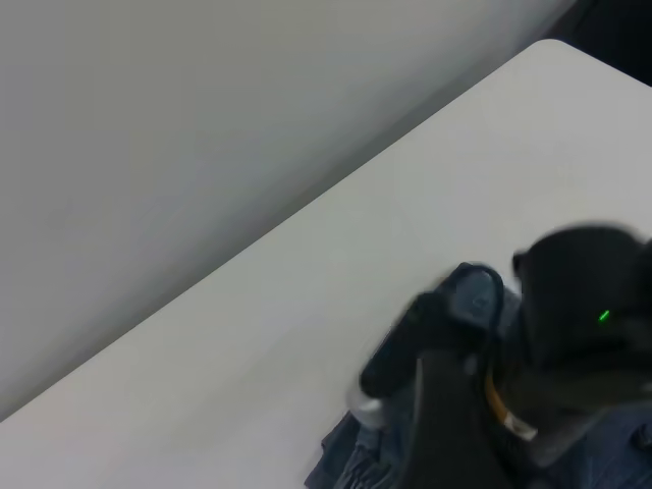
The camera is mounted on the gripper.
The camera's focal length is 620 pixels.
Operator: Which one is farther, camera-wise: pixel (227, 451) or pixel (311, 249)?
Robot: Pixel (311, 249).
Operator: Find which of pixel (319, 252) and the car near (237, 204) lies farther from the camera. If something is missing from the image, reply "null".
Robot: null
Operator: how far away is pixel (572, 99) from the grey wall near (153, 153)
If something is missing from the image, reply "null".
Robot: ~422 millimeters.
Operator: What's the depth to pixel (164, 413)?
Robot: ~494 millimeters.
